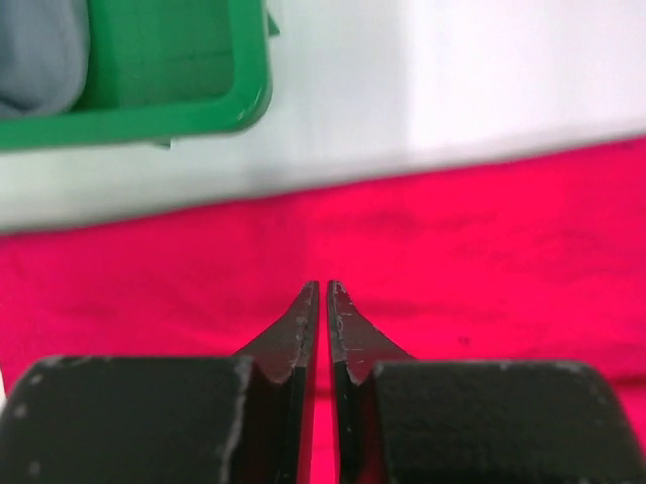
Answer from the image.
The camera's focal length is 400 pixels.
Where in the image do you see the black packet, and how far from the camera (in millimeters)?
There isn't a black packet in this view.

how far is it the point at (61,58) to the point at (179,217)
95 millimetres.

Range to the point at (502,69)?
176 millimetres.

